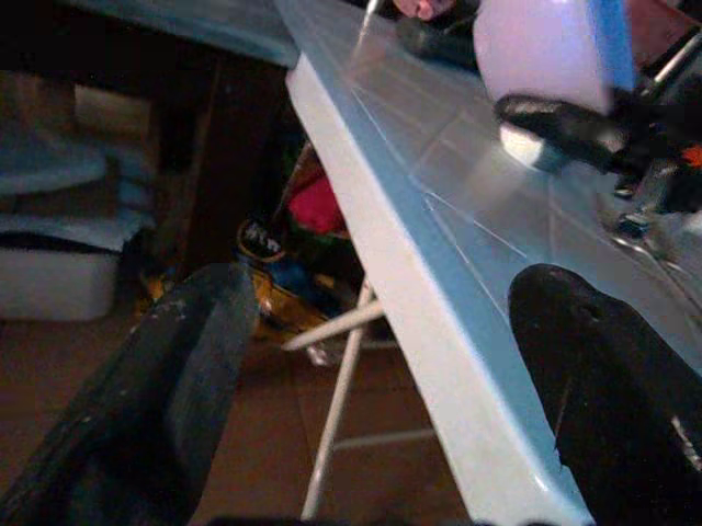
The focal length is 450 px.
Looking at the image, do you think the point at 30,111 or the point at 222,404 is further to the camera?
the point at 30,111

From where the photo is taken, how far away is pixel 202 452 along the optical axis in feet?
0.230

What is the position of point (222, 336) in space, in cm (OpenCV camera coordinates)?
(-2.3, 1.3, 7.8)

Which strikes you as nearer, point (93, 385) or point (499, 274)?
point (93, 385)

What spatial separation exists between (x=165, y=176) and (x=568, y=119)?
2.625 ft

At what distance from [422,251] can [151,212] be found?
0.699 meters

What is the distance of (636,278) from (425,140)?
18.8cm

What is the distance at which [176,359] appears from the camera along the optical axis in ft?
0.207

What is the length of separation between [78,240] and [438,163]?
648 mm

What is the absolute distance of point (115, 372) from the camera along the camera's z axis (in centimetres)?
6.1

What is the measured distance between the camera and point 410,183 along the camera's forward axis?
0.942ft

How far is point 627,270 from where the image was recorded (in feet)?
1.066

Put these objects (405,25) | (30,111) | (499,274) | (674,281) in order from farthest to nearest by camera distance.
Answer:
(30,111) → (405,25) → (674,281) → (499,274)

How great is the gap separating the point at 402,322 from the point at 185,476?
0.592 ft

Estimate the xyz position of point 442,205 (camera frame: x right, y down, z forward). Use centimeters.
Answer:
(5.5, -3.6, 28.0)

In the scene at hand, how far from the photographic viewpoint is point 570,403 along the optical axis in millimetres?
75

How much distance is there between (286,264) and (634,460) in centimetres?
86.3

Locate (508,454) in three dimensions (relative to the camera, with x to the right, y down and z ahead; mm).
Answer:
(59, 74, 169)

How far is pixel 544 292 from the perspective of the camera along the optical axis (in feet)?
0.289

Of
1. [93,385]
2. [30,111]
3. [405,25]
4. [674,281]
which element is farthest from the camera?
[30,111]

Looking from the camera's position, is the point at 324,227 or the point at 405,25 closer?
the point at 405,25

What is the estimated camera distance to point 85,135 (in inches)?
32.72

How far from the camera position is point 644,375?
6.1cm
